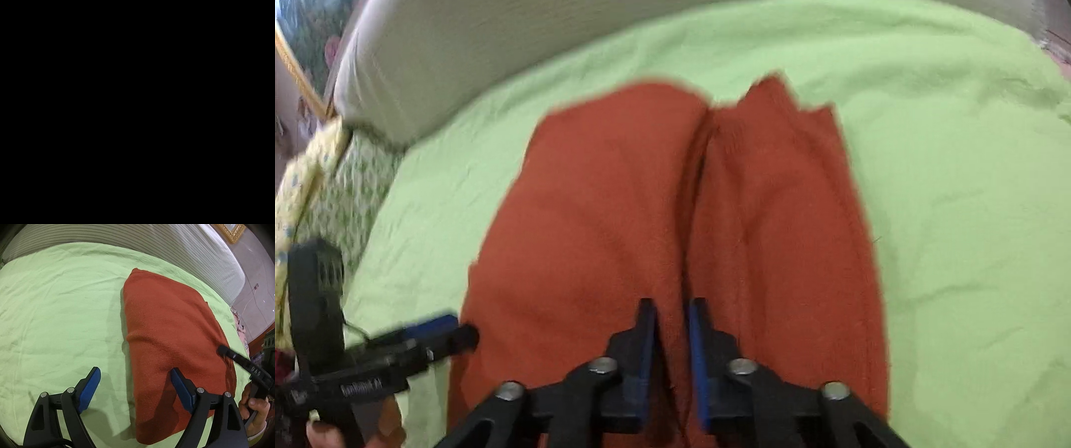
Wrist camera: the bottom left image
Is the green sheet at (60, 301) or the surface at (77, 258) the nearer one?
the green sheet at (60, 301)
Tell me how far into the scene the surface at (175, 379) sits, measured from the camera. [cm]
9.7 centimetres
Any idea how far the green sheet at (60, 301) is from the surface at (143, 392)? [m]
0.174 metres
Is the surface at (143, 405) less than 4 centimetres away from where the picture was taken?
no
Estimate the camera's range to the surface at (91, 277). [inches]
6.9 inches
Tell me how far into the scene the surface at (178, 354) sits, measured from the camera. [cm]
11.9 centimetres
